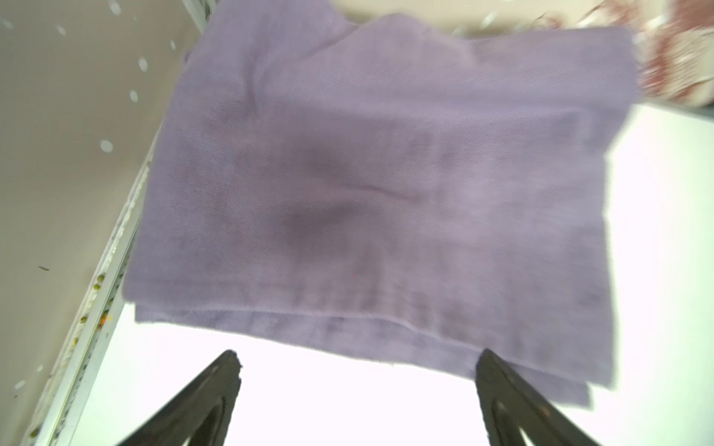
Input: Give the depth of the spot at (162, 386) relative to the camera.
Output: 17.4 cm.
Input: i need the depth for the spot at (200, 110)
Output: 15.5 cm.
Input: How far back from the lens is the spot at (359, 389)?
Output: 18.0 cm.
Input: What's the distance to the spot at (229, 355) from the camera position?
Output: 8.9 cm.
